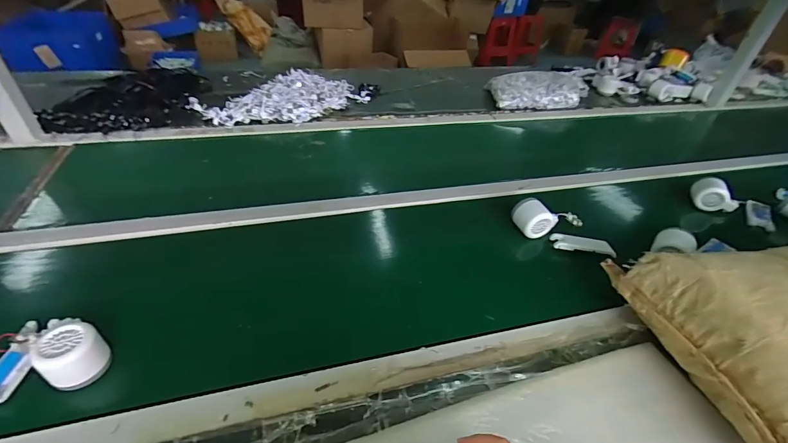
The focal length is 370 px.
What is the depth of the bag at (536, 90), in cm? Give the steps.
Endpoints: (484, 87), (588, 87)
True size: about 32.7 cm
Size in pixels = 588 - 484 = 104 px
Depth = focal length * true size / size in pixels = 370 * 32.7 / 104 = 116.3 cm
